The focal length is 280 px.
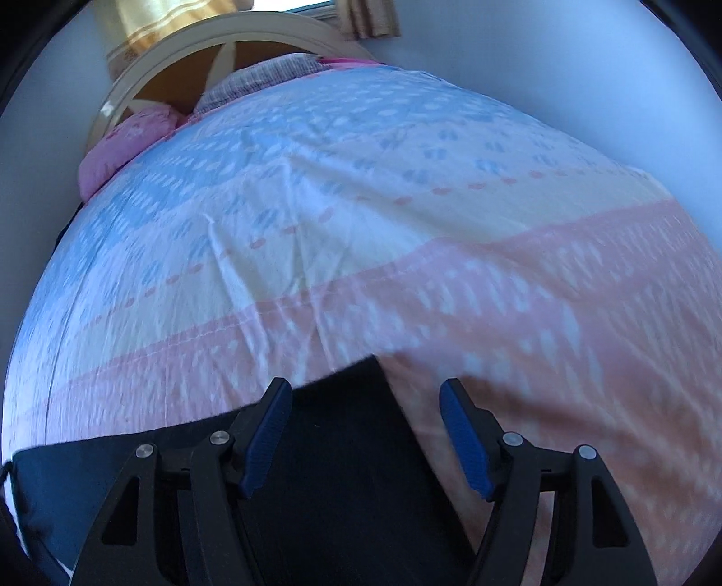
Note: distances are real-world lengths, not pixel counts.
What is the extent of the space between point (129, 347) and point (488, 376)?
27.7 cm

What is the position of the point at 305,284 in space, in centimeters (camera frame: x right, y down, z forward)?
(-3.7, -1.7, 17.7)

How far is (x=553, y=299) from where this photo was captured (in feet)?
0.430

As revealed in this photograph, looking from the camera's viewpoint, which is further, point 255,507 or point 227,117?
point 227,117

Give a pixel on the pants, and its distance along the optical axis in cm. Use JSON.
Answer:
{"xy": [343, 451], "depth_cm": 11.2}

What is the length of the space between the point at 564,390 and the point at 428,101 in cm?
48.6

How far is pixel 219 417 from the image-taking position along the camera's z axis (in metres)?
0.132

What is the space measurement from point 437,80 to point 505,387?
790 millimetres

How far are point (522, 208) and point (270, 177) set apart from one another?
26.1cm

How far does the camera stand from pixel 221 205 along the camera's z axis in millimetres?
267

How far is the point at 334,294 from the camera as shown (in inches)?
6.57

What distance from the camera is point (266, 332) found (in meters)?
0.162

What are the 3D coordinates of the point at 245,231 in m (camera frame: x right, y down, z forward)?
(-0.106, -0.073, 0.228)

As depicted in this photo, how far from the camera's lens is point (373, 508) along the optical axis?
0.095 m

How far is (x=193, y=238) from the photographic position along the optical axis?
0.245 m

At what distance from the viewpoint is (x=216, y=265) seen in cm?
21.0

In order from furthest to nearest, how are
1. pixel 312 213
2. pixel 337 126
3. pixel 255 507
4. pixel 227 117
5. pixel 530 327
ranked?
pixel 227 117 > pixel 337 126 > pixel 312 213 > pixel 530 327 > pixel 255 507

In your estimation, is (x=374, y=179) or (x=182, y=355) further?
(x=374, y=179)
